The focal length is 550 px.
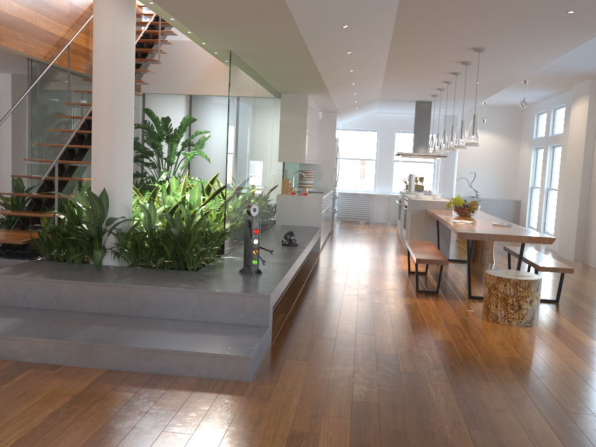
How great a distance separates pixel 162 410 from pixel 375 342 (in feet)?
5.75

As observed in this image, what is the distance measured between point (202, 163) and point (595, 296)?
19.1 feet

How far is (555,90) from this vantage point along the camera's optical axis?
9178mm

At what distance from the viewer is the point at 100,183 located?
446cm

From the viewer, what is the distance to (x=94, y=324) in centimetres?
363

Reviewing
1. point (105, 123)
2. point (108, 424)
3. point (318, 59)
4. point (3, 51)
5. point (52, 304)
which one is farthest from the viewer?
point (3, 51)

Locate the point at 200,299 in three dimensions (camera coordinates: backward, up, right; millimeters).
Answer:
(-3794, -520, -669)

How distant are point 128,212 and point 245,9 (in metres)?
1.94

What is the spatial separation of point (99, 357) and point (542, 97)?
9442 mm

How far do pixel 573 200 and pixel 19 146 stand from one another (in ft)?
27.4

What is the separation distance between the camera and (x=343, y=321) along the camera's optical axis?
14.8 feet

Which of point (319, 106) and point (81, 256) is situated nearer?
point (81, 256)

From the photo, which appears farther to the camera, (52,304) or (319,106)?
(319,106)

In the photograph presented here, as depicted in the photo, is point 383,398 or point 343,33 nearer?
point 383,398

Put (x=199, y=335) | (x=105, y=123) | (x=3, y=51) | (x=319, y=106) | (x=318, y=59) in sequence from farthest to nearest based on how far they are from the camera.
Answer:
(x=319, y=106), (x=3, y=51), (x=318, y=59), (x=105, y=123), (x=199, y=335)

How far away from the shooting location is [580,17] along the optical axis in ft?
14.2

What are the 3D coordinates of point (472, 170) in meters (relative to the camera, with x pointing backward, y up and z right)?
(-12.07, 1.18, 3.84)

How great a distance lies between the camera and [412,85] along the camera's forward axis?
824 centimetres

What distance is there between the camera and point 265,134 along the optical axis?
694 centimetres

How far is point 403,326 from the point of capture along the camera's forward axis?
14.6 feet

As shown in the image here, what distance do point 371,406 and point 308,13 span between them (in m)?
2.60

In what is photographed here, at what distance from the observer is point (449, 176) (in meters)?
12.6

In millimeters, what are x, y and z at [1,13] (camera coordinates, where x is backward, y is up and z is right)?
(-5364, 2034, -2878)
